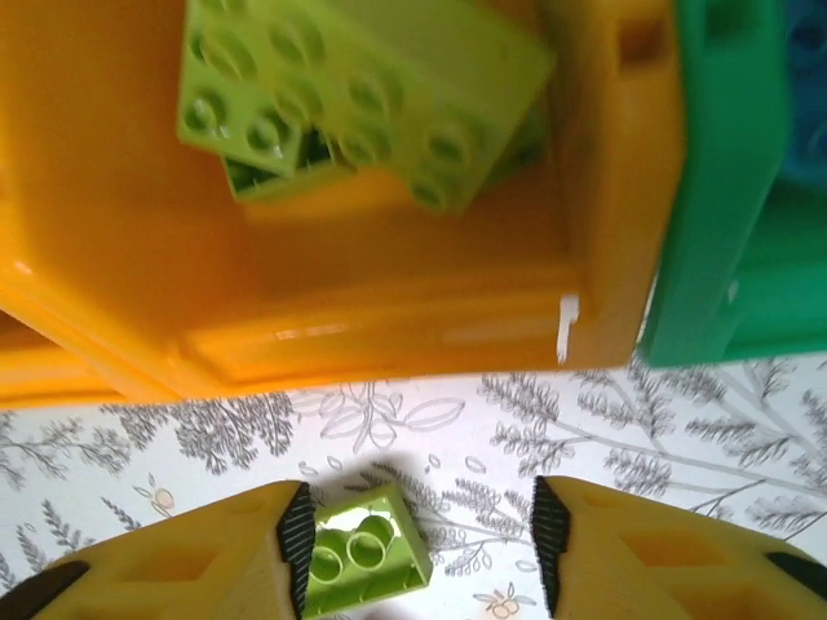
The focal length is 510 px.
The lime green lego at <371, 558> stays put; if you carried the lime green brick at <228, 116> there, would you move it right or left across the image?
(A) left
(B) right
Answer:
(B)
Toward the lime green lego at <371, 558> in the image: is the lime green brick at <228, 116> moved up or down?
(A) down
(B) up
Answer:
(A)
